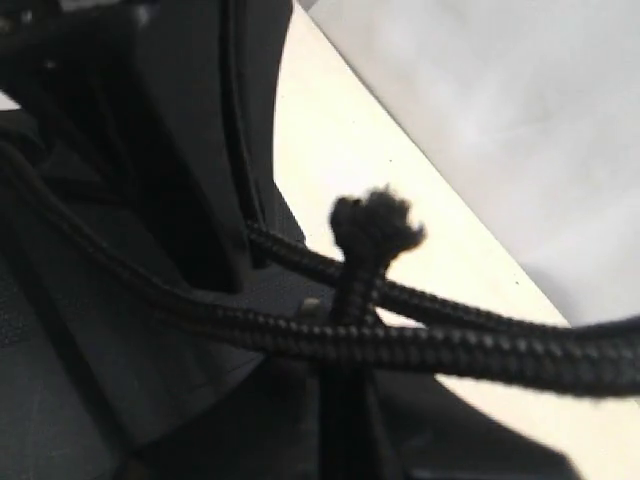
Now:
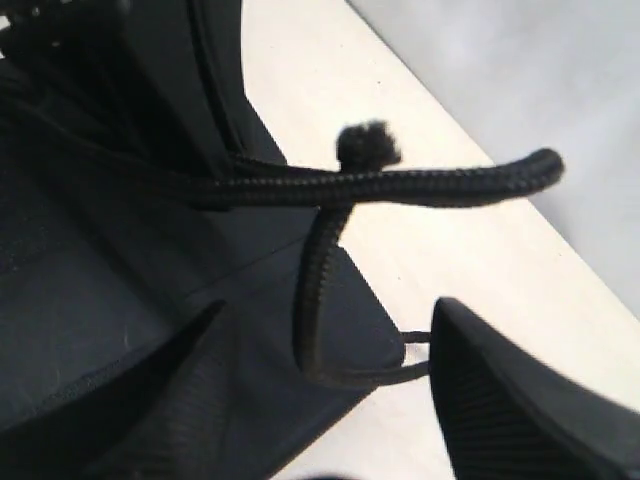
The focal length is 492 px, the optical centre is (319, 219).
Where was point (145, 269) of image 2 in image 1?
[147, 355]
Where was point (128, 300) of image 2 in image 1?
[124, 392]
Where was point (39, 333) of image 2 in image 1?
[17, 430]
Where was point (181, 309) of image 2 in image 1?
[183, 405]
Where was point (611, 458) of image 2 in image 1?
on the gripper
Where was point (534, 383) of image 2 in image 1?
on the gripper
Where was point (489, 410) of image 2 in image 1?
on the gripper
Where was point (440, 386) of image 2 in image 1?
on the gripper
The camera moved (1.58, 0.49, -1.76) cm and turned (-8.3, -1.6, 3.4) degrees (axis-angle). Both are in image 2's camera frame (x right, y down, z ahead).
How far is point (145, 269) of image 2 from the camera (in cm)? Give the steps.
In image 1: (147, 355)
Lens distortion: small
With the camera's turn undone = (147, 355) rotated by (8.3, 1.6, -3.4) degrees = (173, 289)
Shift in x = 173 - 145 = 28 px
Pixels from centre = 173 - 319 = -146 px
Depth = (focal length * move right - pixels from centre * move ahead) / shift = (492 * 1.58 - (-146) * (-1.76)) / 28 = (777.36 - 256.96) / 28 = 520.4 / 28 = 18.6 cm
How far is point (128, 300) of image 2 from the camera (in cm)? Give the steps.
In image 1: (124, 392)
Lens distortion: small
With the camera's turn undone = (124, 392) rotated by (8.3, 1.6, -3.4) degrees = (155, 324)
Shift in x = 155 - 128 = 27 px
Pixels from centre = 155 - 319 = -164 px
Depth = (focal length * move right - pixels from centre * move ahead) / shift = (492 * 1.58 - (-164) * (-1.76)) / 27 = (777.36 - 288.64) / 27 = 488.72 / 27 = 18.1 cm
